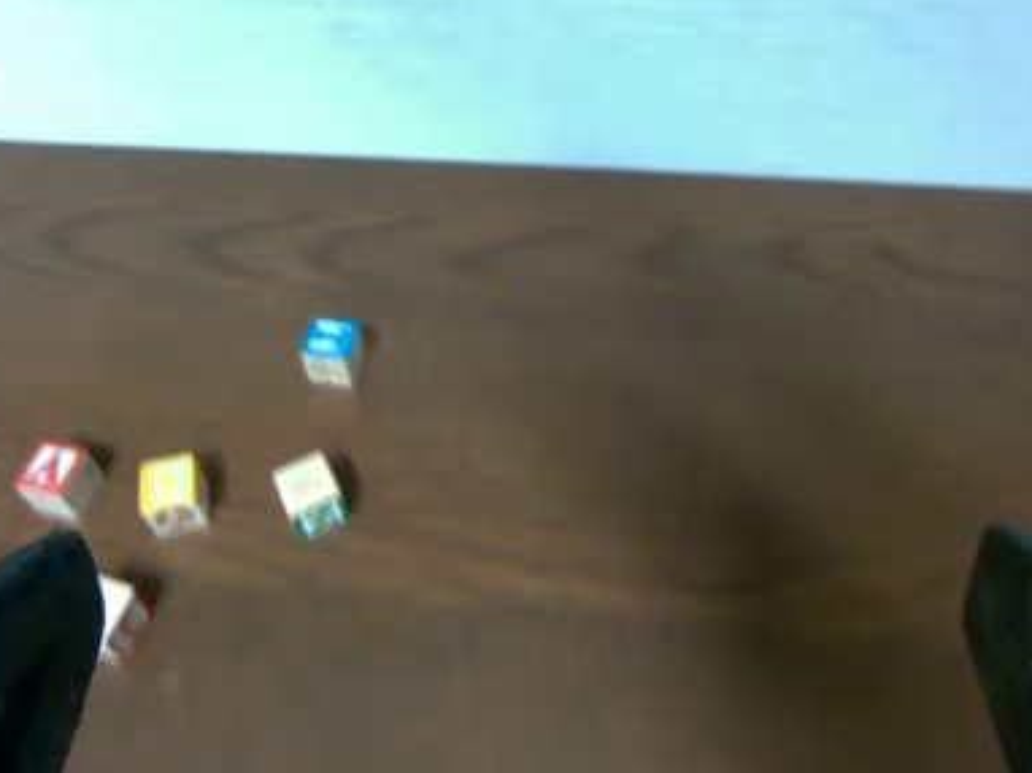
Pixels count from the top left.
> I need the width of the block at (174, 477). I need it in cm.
3.8 centimeters.
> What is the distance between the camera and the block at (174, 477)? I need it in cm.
49.1 centimeters.
